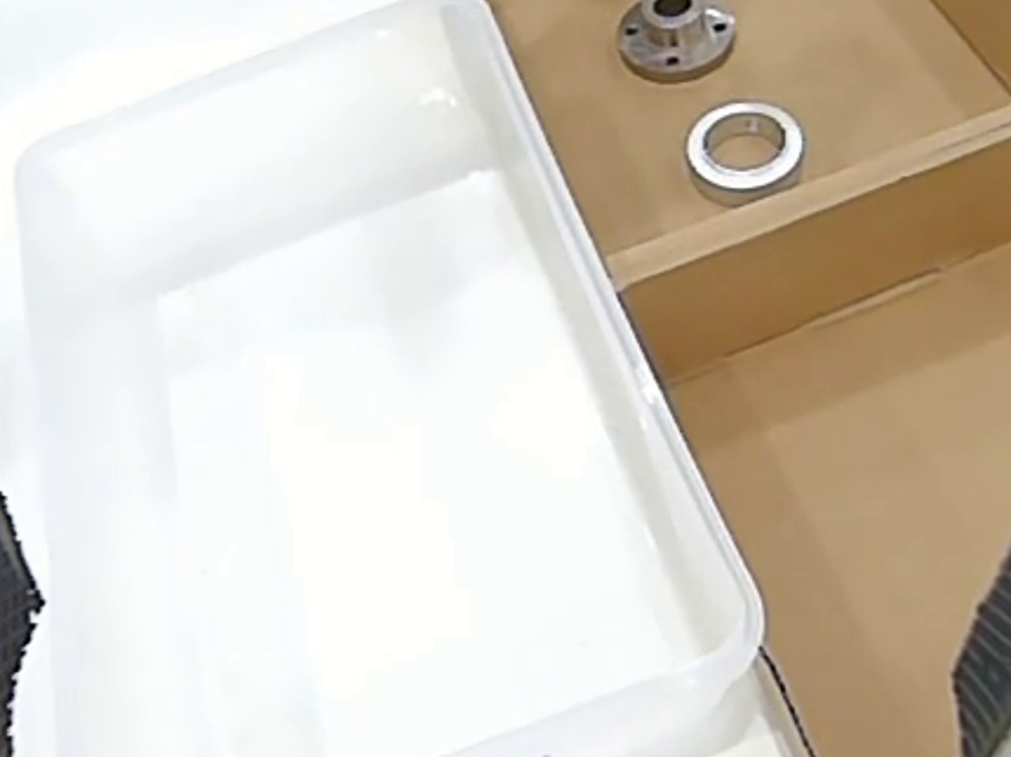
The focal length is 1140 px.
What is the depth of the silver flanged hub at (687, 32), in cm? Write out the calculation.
Actual span ≈ 5.6 cm
Edge pixels: (617, 32), (734, 32)
Span in pixels = 734 - 617 = 117 px
Distance from the camera = focal length · actual span / span in pixels = 1140 · 5.6 / 117 = 54.6 cm
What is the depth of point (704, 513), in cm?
31.2
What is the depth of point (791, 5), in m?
0.545
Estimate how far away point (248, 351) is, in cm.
49.5
